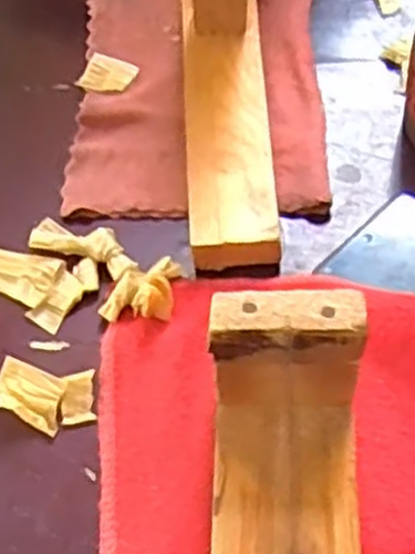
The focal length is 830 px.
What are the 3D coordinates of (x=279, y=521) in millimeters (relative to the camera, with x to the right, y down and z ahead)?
(29, 100, 330)

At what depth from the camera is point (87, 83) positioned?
1.673ft

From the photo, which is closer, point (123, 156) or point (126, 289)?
point (126, 289)

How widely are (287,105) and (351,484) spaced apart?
0.24 metres

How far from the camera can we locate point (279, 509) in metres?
0.33

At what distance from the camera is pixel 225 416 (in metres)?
0.36

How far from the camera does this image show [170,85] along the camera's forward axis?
1.650 ft

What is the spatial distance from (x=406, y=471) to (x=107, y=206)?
0.21 meters

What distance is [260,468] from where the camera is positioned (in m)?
0.34

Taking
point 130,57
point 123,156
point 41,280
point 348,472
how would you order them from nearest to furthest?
point 348,472 → point 41,280 → point 123,156 → point 130,57

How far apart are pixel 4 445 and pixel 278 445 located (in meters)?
0.13

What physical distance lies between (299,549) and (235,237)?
0.526 feet

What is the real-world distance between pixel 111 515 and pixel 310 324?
12.5cm

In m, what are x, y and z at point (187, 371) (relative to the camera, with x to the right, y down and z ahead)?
(-0.009, 0.045, 0.391)

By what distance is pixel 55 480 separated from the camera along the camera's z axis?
1.207 ft

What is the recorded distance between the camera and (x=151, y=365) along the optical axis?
392 millimetres

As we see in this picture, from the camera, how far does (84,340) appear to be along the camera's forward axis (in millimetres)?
411

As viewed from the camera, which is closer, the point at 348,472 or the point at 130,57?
the point at 348,472

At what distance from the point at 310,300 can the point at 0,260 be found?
192mm

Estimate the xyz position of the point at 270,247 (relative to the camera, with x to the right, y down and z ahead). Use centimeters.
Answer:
(3.2, -1.4, 41.7)

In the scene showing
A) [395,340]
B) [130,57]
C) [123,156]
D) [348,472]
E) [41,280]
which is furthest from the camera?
[130,57]

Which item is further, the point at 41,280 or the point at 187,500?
the point at 41,280

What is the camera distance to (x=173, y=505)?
35.2 cm
